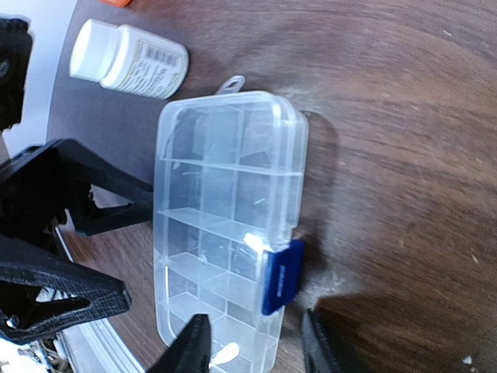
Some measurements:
(1) As seen from the wrist camera, should the small white bottle be pushed left or right so that it lines up with the gripper? Answer in JSON.
Solution: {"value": "right"}
(2) quick one: does the blue latch move right or left to get to the small white bottle? Answer in JSON.
Solution: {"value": "left"}
(3) I need the image direction: is the small white bottle up or down from the blue latch in this shot? Answer in JSON.
Solution: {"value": "up"}
